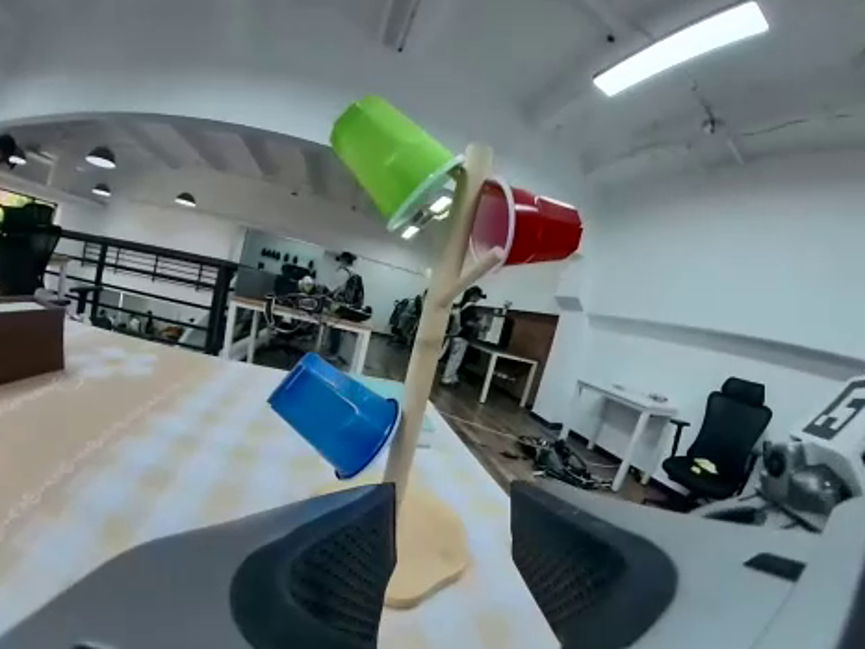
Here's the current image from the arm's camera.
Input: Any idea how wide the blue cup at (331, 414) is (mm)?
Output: About 54 mm
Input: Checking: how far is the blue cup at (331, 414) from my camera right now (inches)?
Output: About 6.9 in
